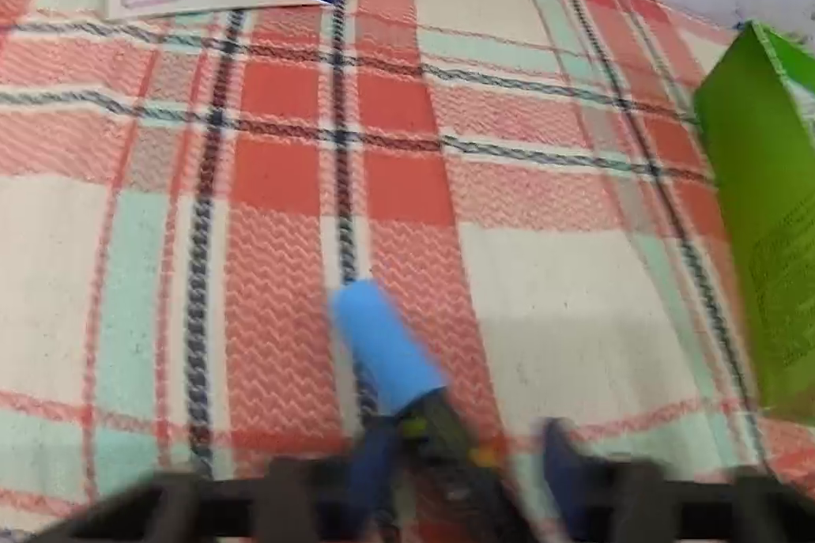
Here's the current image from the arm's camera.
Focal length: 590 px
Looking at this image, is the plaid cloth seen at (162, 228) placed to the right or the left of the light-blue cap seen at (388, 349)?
Left.
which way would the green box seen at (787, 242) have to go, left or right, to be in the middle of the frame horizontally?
Left.
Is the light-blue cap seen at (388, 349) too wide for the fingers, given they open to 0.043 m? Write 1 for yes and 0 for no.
0
